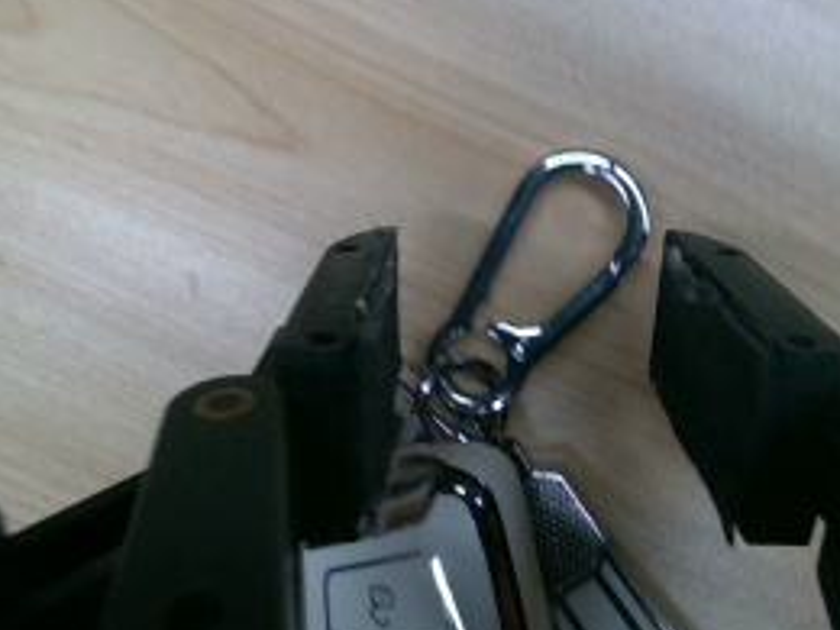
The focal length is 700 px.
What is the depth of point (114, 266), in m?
0.118
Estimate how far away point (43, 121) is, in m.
0.117
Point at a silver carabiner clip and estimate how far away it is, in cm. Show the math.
Position in the image: (525, 340)
Opposite edges: (444, 399), (618, 167)
Size in pixels = √((618 − 444)² + (399 − 167)²) = 290 px
Real size ≈ 4.7 cm
Depth = focal length × real size ÷ size in pixels = 700 × 4.7 ÷ 290 = 11.3 cm
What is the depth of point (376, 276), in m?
0.086
